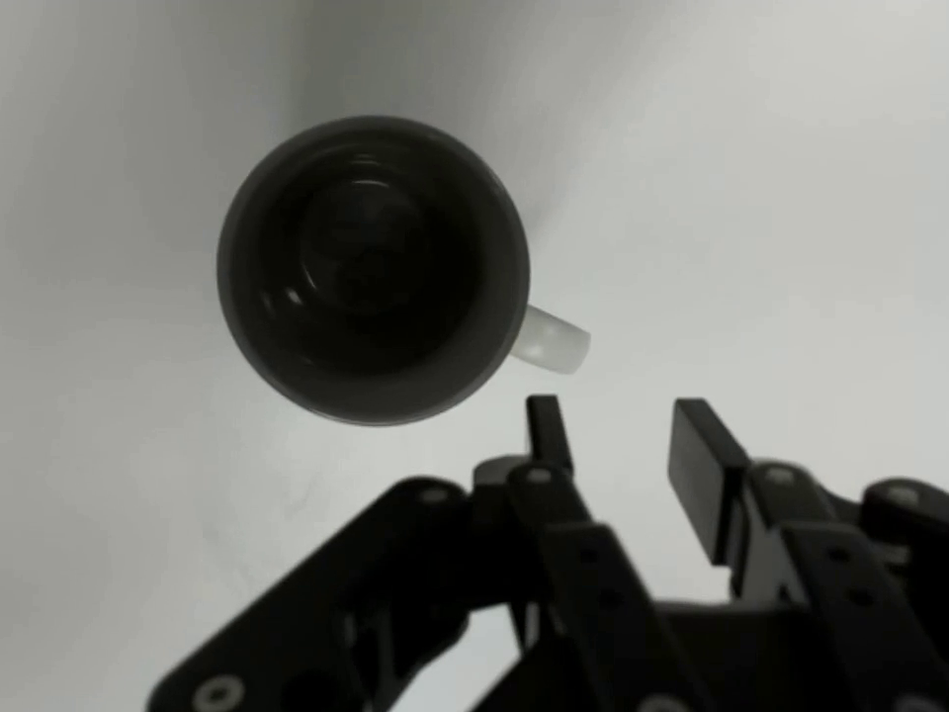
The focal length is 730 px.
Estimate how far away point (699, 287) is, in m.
0.35
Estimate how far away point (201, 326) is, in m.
0.32
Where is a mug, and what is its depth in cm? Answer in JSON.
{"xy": [375, 265], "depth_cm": 30.6}
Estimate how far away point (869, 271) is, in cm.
36.9
